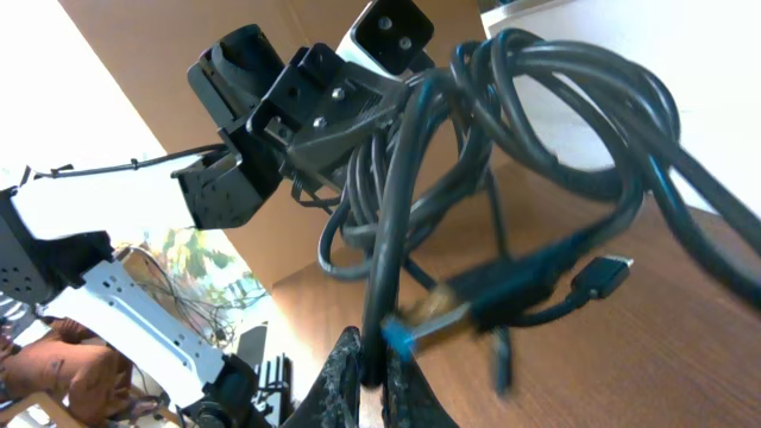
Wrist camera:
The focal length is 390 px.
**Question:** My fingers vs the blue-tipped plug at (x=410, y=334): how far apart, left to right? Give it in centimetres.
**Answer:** 0.8 right

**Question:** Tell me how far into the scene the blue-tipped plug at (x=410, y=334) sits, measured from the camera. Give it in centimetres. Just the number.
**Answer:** 8.6

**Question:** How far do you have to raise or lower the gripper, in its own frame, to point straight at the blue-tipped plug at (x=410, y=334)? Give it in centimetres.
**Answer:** 1.1 up

